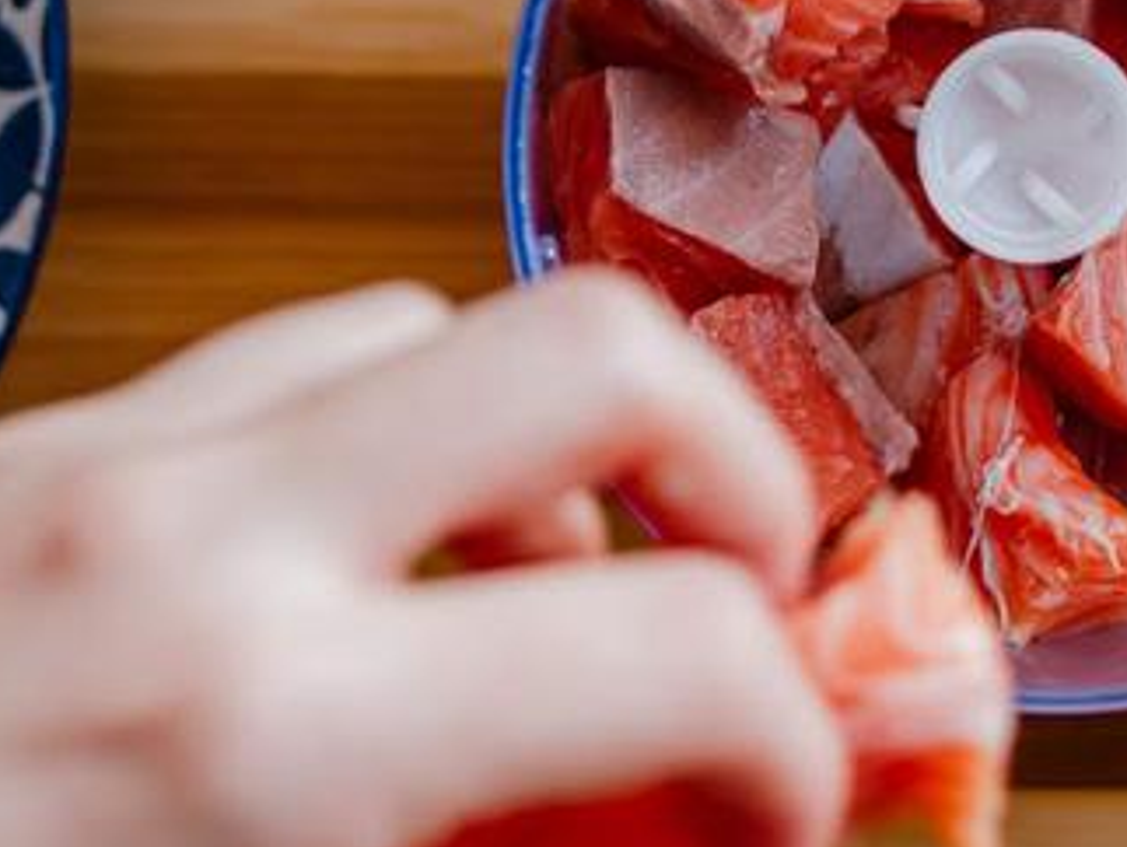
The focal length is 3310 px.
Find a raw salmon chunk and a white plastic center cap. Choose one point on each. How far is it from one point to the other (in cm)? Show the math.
Raw salmon chunk: pixel (684, 841), depth ≈ 31.0 cm
White plastic center cap: pixel (1034, 145), depth ≈ 45.0 cm
Gap in the image plane ≈ 8.7 cm
Depth gap = 45.0 − 31.0 = 14.0 cm
Distance = √(gap in the image plane² + depth gap²) = √(8.7² + 14.0²) = 16.5 cm
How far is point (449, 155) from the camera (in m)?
0.459
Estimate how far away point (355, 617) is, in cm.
28.8
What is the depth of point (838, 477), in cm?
42.4
